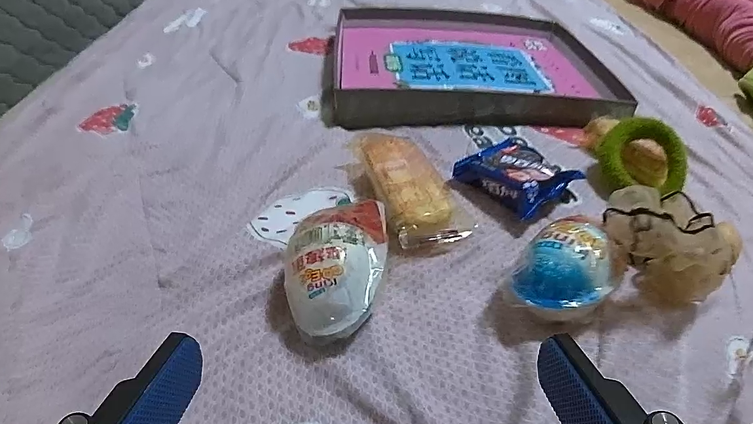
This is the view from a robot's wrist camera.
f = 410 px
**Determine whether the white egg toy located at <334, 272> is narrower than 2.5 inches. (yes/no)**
yes

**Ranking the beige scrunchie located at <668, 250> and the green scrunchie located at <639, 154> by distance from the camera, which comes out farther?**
the green scrunchie

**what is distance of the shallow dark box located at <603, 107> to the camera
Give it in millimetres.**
336 millimetres

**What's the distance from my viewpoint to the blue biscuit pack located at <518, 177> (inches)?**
9.7 inches

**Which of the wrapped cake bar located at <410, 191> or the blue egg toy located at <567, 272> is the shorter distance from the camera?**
the blue egg toy

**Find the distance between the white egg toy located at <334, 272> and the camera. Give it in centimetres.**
17.2 centimetres

